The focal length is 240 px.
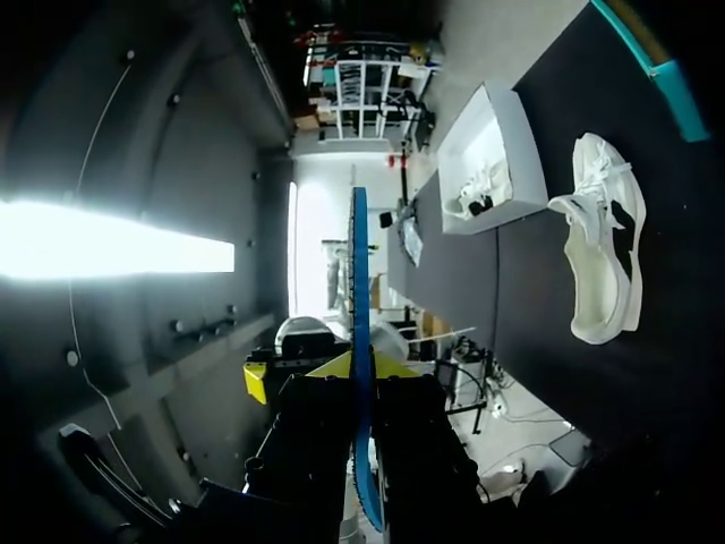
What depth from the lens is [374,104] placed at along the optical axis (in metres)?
3.46

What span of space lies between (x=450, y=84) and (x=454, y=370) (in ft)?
10.22

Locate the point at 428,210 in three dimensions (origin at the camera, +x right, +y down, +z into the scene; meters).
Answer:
(0.336, -0.297, 1.199)

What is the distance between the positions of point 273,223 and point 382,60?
3640mm

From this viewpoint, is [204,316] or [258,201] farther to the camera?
[258,201]

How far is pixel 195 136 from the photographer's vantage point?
91.00 inches

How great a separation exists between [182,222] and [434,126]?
145.12 inches

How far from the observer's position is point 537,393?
1.166 feet

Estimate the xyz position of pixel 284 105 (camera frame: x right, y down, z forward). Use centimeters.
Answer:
(-155.1, -314.6, 373.3)

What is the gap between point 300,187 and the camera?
4779 millimetres

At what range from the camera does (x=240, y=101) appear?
2887 millimetres

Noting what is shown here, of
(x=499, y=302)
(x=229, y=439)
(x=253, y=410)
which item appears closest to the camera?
(x=499, y=302)

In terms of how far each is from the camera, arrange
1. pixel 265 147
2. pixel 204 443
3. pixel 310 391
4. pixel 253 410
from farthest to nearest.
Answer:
pixel 265 147 > pixel 253 410 > pixel 204 443 > pixel 310 391

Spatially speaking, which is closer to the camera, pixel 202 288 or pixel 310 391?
pixel 310 391

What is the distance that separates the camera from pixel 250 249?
14.442ft

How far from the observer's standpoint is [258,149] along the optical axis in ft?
14.10

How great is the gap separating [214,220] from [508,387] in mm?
4164

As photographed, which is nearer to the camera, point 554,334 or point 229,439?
point 554,334

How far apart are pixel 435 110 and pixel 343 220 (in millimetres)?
2713

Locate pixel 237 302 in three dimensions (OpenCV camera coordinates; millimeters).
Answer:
(-2294, 628, 3882)

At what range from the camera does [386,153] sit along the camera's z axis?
4.57 m

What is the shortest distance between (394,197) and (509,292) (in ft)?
14.52

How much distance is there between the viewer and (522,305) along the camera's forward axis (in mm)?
457
